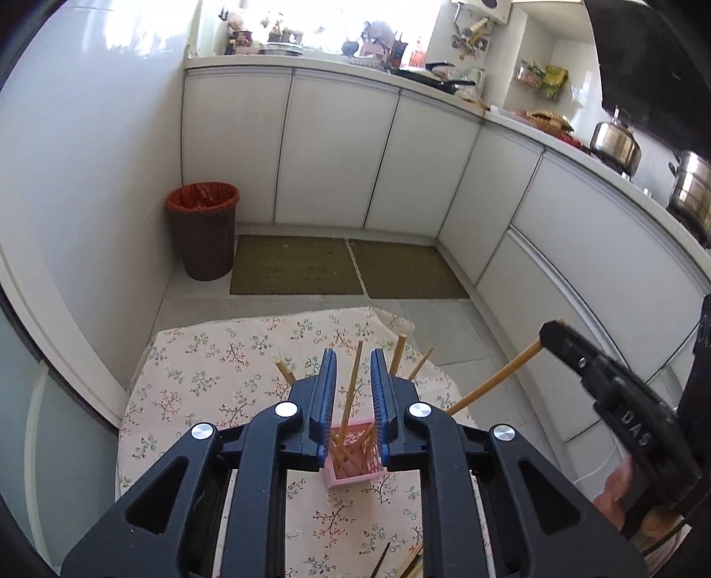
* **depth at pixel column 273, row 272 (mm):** 1023
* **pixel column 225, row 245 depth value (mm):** 875
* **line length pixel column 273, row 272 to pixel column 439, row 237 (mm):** 847
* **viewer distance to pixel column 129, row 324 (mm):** 542
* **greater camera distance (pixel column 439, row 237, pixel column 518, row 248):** pixel column 439, row 237
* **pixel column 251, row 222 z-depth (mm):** 1099
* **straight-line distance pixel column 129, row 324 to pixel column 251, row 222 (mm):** 694
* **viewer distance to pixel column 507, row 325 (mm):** 908
